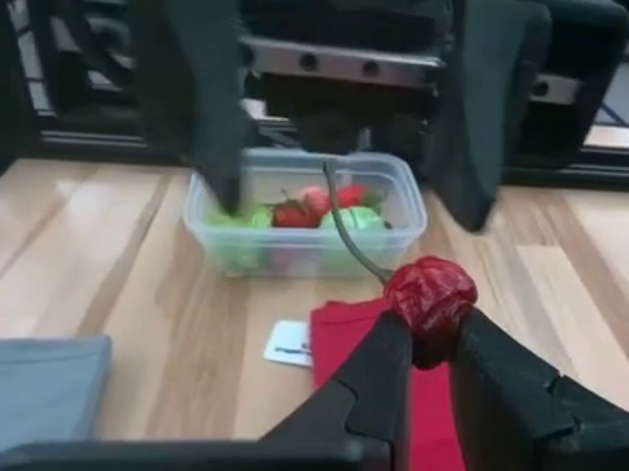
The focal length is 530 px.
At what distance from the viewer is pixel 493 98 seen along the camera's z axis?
134 millimetres

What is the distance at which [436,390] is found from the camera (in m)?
0.310

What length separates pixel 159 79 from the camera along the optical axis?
0.140 metres

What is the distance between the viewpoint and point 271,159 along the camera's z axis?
18.34 inches

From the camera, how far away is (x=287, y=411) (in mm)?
308

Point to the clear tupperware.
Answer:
(310,210)

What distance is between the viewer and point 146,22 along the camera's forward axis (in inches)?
5.55

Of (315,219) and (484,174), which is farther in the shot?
(315,219)

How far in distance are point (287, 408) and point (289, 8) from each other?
0.223 m

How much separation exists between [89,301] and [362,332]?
185 mm

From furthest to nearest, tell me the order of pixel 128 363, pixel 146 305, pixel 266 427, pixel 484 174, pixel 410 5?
pixel 146 305 > pixel 128 363 > pixel 266 427 > pixel 410 5 > pixel 484 174

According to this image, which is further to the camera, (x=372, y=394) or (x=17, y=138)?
(x=17, y=138)

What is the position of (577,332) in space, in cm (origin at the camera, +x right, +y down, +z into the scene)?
(19.2, 7.1, 36.6)

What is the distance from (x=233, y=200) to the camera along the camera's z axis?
0.111 m

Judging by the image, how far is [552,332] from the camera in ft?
1.200

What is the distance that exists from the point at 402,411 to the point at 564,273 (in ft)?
1.319

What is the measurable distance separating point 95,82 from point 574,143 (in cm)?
17.0

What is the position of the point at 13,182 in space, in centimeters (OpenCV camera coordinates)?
(-25.9, -4.7, 49.4)
